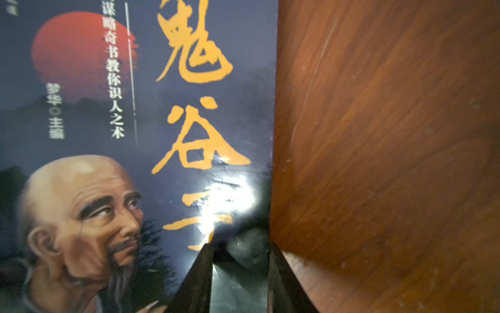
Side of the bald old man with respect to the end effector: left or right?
Left
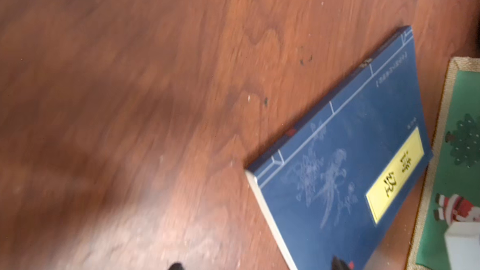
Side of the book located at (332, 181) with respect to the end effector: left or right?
Right
